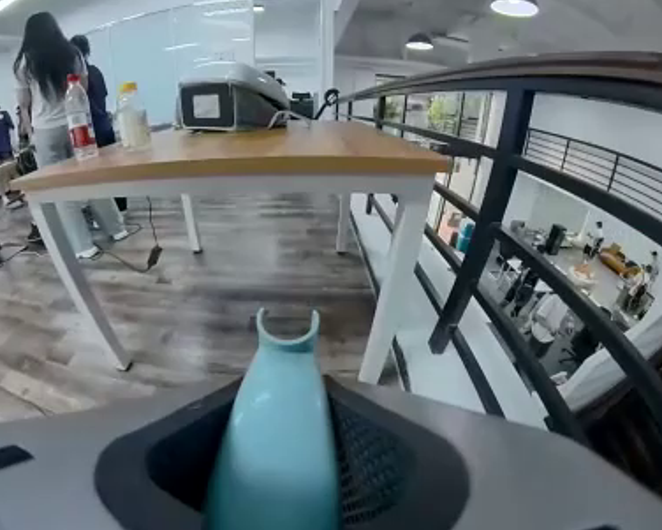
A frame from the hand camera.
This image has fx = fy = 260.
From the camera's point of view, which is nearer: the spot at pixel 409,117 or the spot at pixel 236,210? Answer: The spot at pixel 236,210
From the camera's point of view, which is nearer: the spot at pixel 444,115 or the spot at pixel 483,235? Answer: The spot at pixel 483,235
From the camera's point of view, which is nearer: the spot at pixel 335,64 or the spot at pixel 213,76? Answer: The spot at pixel 213,76
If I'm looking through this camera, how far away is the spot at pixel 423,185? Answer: 0.49 m
